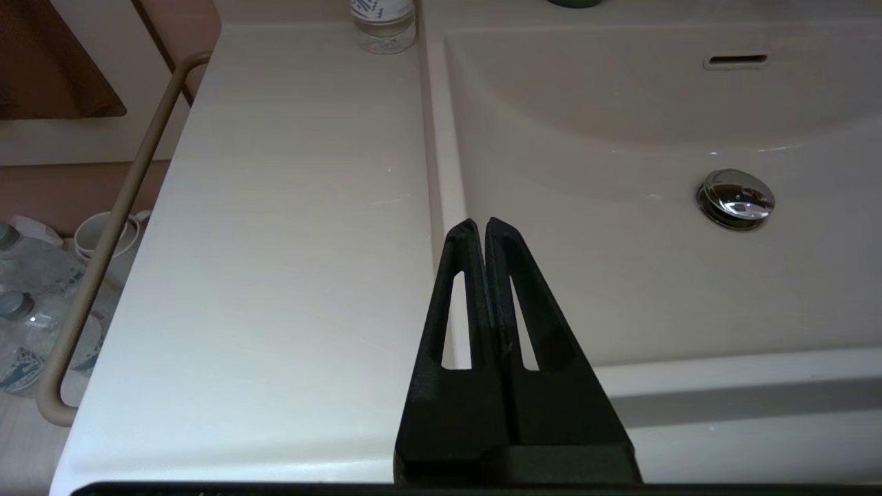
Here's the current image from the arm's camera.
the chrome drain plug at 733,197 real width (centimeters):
7
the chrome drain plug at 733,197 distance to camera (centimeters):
45
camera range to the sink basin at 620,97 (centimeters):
47
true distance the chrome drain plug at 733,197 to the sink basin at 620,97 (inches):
6
